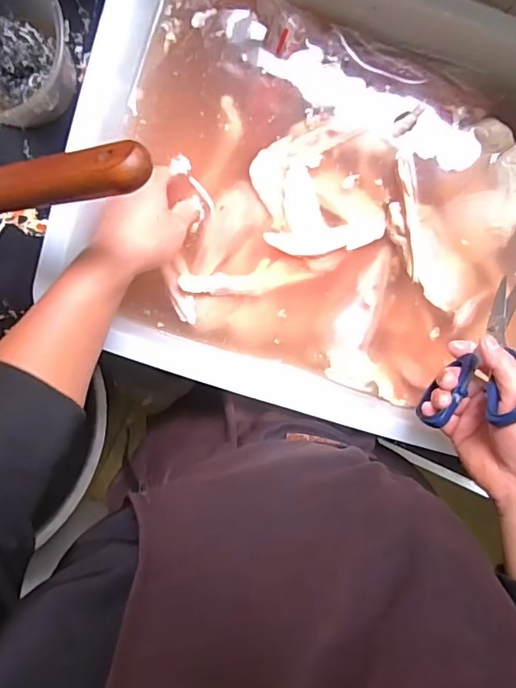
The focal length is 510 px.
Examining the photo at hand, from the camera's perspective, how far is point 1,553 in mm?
311

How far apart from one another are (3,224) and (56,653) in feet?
1.732

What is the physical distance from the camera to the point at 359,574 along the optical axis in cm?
25.4

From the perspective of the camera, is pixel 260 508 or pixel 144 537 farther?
pixel 260 508

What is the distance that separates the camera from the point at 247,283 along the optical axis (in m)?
0.512

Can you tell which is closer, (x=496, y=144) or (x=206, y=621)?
(x=206, y=621)

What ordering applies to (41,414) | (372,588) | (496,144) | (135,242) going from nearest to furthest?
(372,588)
(41,414)
(135,242)
(496,144)

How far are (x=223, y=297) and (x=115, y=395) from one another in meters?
0.708

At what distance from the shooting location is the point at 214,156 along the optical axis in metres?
0.501

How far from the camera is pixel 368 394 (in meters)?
0.515

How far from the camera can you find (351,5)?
442 millimetres

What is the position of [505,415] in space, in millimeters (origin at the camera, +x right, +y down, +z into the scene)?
(184, 53, 361)

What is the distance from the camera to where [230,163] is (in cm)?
50.3

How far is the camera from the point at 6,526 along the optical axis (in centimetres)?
32.4

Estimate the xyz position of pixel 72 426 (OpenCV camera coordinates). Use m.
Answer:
(-0.136, 0.062, 0.390)

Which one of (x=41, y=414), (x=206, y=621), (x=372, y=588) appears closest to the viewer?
(x=206, y=621)

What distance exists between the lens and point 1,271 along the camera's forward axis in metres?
0.616

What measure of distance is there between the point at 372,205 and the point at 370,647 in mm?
394

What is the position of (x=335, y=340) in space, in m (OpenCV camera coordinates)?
(0.083, -0.003, 0.526)

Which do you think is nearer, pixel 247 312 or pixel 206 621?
pixel 206 621

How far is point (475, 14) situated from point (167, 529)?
19.32 inches

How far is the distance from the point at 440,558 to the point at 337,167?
0.367m

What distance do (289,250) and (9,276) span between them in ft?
1.121
